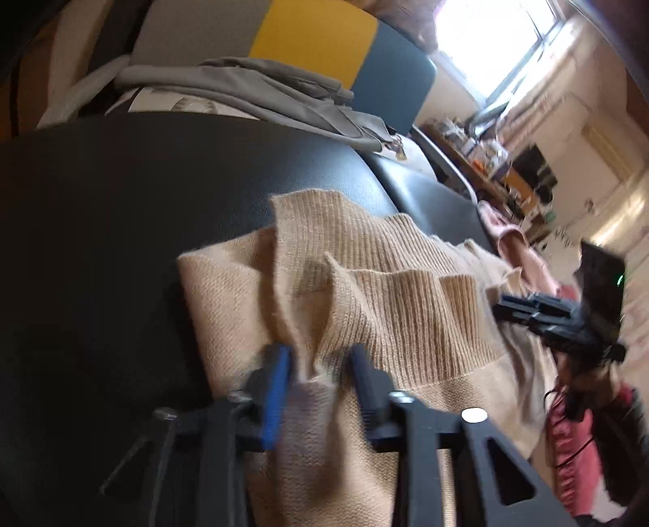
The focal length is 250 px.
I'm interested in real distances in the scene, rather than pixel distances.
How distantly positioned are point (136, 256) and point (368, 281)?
0.492ft

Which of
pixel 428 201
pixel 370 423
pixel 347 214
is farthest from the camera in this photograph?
pixel 428 201

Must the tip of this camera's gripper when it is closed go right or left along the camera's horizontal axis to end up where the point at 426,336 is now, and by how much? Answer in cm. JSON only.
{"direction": "right", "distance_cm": 6.9}

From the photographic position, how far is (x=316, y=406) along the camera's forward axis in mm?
103

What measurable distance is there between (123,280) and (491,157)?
1815 mm

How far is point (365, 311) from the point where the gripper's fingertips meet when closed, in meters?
0.033

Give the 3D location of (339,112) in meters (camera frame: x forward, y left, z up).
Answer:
(0.645, -0.064, 0.529)

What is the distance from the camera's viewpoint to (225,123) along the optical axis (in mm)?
249

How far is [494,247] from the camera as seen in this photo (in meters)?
0.461

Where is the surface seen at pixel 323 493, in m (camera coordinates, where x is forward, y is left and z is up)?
(0.080, -0.002, -0.092)

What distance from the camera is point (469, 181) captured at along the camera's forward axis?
44.16 inches

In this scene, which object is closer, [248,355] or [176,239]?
[248,355]

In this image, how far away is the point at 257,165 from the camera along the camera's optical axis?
0.226m

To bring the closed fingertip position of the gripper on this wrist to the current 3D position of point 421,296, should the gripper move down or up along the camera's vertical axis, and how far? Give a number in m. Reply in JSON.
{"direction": "up", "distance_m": 0.026}

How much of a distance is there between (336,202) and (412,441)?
0.168m

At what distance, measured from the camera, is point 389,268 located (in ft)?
0.552

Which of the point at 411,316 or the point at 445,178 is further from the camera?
the point at 445,178

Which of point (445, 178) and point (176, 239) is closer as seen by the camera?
point (176, 239)

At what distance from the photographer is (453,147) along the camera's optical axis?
112.0 centimetres

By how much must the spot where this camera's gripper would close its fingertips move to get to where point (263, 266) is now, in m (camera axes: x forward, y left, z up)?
(0.020, 0.034, 0.044)

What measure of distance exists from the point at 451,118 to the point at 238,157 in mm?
1613

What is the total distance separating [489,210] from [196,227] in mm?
679

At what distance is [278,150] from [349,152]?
13.2 centimetres

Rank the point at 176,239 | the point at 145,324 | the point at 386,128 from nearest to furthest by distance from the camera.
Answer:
the point at 145,324 → the point at 176,239 → the point at 386,128

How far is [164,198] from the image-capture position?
157mm

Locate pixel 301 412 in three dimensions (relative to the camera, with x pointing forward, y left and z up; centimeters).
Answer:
(10.0, 0.8, -5.8)

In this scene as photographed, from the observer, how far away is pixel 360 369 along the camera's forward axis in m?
0.099
